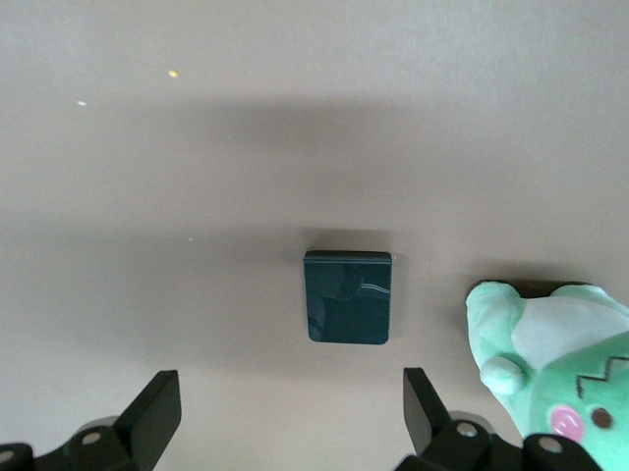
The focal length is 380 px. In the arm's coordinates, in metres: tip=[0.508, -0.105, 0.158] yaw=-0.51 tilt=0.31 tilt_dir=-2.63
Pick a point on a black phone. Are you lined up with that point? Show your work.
Black phone: pixel (349, 310)
Spot straight below the gripper: (333, 237)
Offset right in the image ≈ 0.016 m
Offset up in the image ≈ -0.061 m
Image right, in the arm's axes = (cos(yaw), sin(yaw)) = (cos(-0.51), sin(-0.51)) = (0.873, -0.488)
Image up, in the arm's axes = (-sin(yaw), cos(yaw)) = (0.488, 0.873)
Move = offset right × image right + offset up × image up = 0.016 × (0.873, -0.488) + (-0.061) × (0.488, 0.873) = (-0.016, -0.061) m
New position = tip + move = (0.508, -0.105) + (-0.016, -0.061) = (0.492, -0.166) m
Distance to move = √((-0.016)² + (-0.061)²) = 0.063 m
Lined up (within 0.02 m)? 0.063 ≥ 0.02, so no
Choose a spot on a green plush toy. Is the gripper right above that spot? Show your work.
Green plush toy: pixel (549, 363)
Spot straight below the gripper: (333, 237)
Offset right in the image ≈ 0.130 m
Offset up in the image ≈ -0.023 m
Image right, in the arm's axes = (cos(yaw), sin(yaw)) = (cos(-0.51), sin(-0.51)) = (0.873, -0.488)
Image up, in the arm's axes = (-sin(yaw), cos(yaw)) = (0.488, 0.873)
Move = offset right × image right + offset up × image up = 0.130 × (0.873, -0.488) + (-0.023) × (0.488, 0.873) = (0.102, -0.084) m
New position = tip + move = (0.508, -0.105) + (0.102, -0.084) = (0.610, -0.189) m
Distance to move = √(0.102² + (-0.084)²) = 0.132 m
Lined up (within 0.02 m)? 0.132 ≥ 0.02, so no
